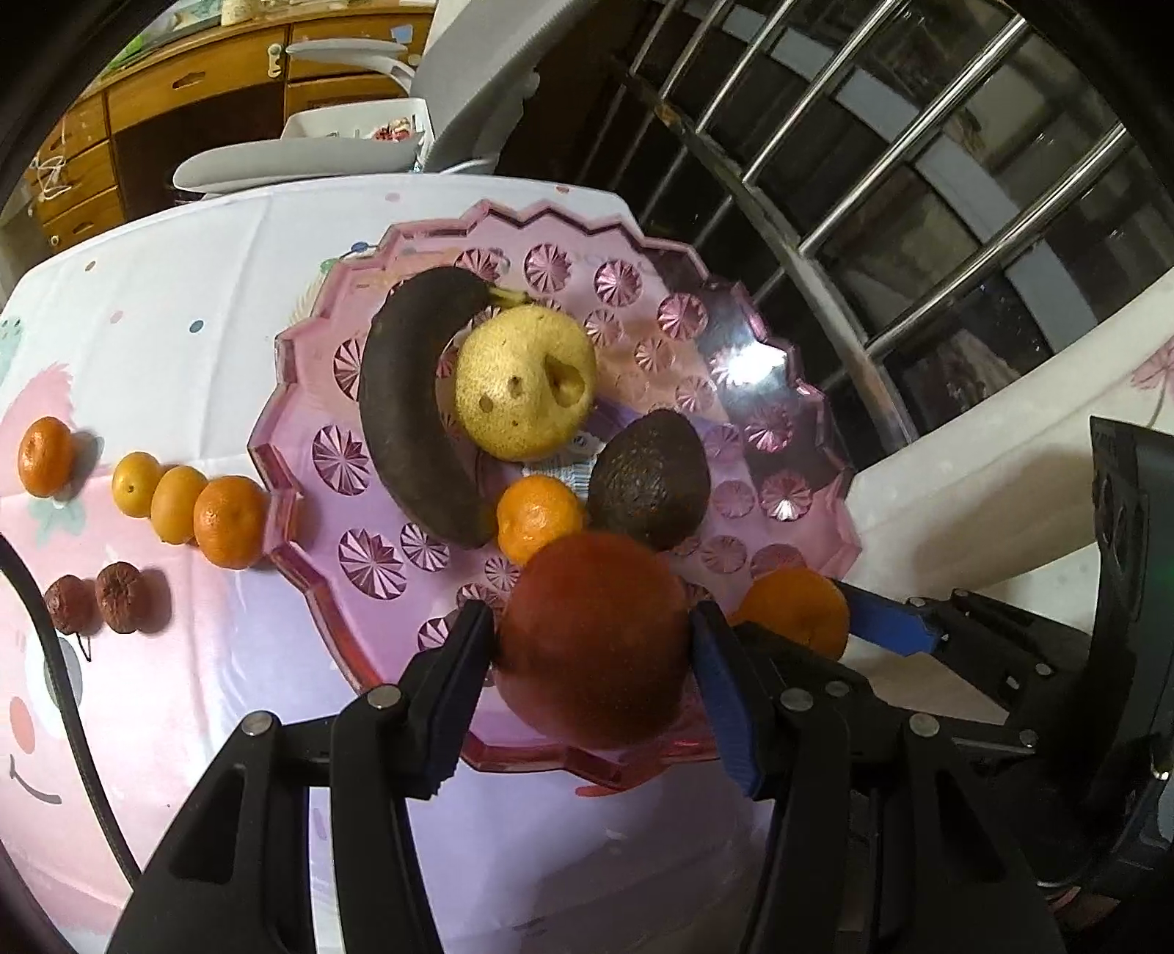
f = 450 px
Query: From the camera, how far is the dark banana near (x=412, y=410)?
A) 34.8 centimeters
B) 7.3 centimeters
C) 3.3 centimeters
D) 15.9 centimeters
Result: D
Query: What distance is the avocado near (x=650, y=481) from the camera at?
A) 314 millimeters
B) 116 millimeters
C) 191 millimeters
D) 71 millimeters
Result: C
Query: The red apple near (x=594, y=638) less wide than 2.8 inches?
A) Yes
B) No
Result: A
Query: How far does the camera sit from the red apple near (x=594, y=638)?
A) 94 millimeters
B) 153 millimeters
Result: A
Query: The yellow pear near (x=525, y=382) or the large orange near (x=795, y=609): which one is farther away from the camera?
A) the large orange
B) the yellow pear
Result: B
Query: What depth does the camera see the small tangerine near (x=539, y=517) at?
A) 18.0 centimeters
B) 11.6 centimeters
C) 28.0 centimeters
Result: A
